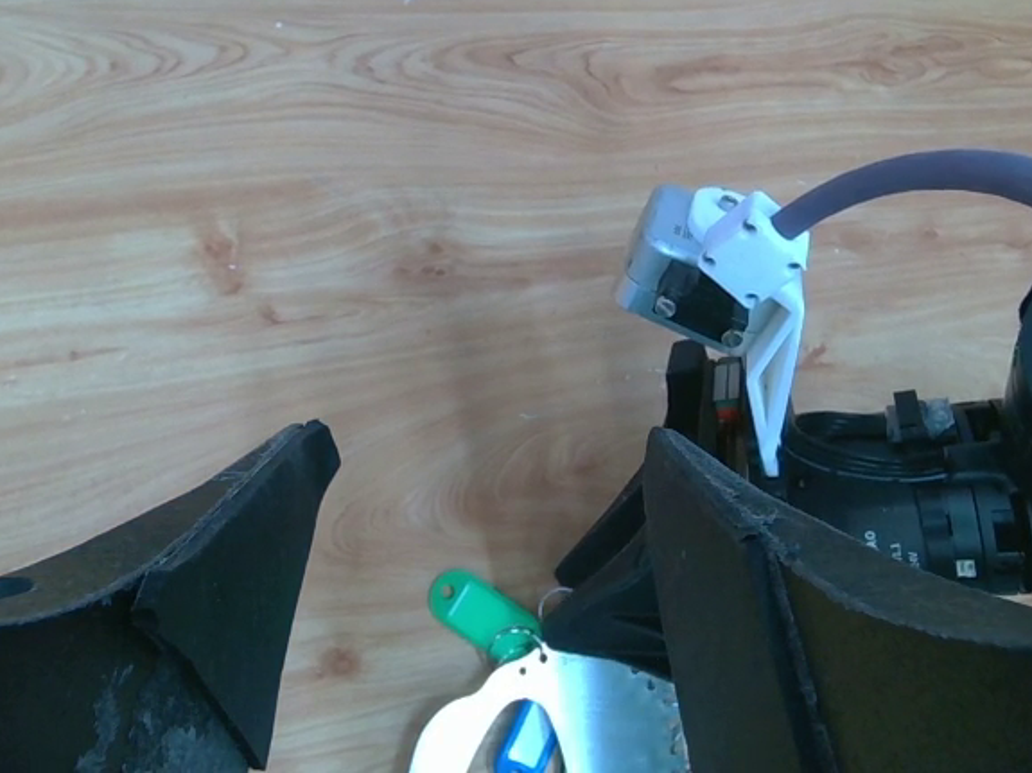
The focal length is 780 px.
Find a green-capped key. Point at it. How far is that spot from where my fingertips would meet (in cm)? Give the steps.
Where the fingertips would meet: pixel (478, 441), depth ≈ 14.9 cm
Green-capped key: pixel (474, 610), depth ≈ 31.1 cm
Ahead = object depth - fingertip depth = 31.1 - 14.9 = 16.2 cm
Right of the fingertips ≈ -0.3 cm
Down from the fingertips ≈ 8.7 cm
Total distance = sqrt(ahead^2 + right^2 + down^2) = sqrt(16.2^2 + (-0.3)^2 + 8.7^2) = 18.4 cm
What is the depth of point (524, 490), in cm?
33.3
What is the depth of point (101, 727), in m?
0.064
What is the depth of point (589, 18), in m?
0.399
